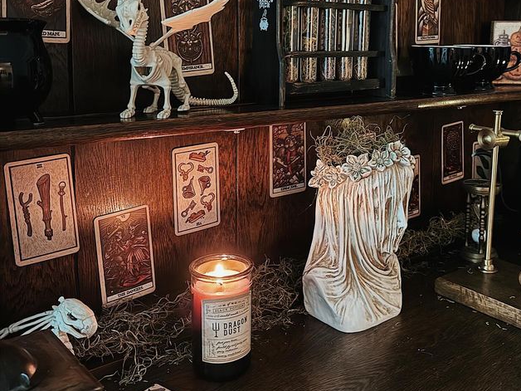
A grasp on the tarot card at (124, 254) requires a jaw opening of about 6.8 centimetres.
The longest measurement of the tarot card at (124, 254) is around 11.3 centimetres.
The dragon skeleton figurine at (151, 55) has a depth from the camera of 95.1 centimetres.
